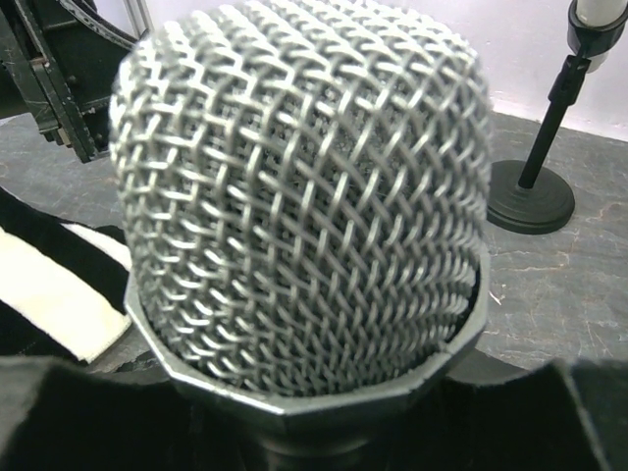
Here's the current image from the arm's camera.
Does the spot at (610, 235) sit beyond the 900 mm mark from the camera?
No.
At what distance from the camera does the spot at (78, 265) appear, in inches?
Roughly 16 in.
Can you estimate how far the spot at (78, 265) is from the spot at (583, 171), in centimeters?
Roughly 58 cm.
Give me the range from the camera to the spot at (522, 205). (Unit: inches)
Roughly 18 in.
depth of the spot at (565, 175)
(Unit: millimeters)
Roughly 511 mm.
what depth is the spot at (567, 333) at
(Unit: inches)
Roughly 15 in.
